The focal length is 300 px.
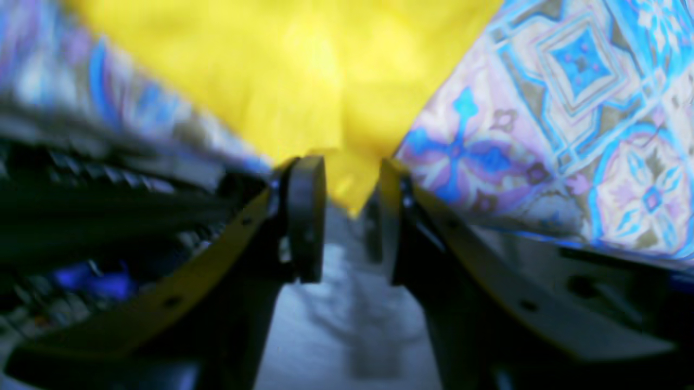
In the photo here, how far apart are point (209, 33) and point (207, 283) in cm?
11.5

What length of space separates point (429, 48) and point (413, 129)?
42 millimetres

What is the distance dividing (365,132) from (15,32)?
14.9 centimetres

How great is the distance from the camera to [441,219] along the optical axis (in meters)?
0.09

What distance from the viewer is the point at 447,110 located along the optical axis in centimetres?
15.1

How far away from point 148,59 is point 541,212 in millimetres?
202

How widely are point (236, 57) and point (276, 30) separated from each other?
0.073 ft

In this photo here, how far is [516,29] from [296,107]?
0.13 meters

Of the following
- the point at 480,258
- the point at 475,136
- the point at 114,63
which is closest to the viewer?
the point at 480,258

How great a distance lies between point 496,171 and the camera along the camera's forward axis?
0.15m

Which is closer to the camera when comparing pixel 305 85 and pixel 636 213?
pixel 305 85

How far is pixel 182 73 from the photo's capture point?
0.413 feet

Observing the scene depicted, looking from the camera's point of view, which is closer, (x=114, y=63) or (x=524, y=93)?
(x=114, y=63)

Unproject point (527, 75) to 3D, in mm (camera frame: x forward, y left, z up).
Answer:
(159, -97, 65)

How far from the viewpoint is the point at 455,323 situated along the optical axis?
0.07m

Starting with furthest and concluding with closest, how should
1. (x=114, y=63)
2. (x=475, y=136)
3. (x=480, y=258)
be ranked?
(x=475, y=136) > (x=114, y=63) > (x=480, y=258)

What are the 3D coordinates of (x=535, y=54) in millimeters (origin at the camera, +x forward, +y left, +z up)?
(160, -102, 77)

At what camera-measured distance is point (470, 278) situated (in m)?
0.06

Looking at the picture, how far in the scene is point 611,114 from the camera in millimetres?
168

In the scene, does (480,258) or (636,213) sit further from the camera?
(636,213)

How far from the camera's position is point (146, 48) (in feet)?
0.41

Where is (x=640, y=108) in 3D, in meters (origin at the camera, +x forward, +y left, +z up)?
(0.171, -0.172, 0.051)

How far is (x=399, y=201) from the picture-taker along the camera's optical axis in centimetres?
9.2
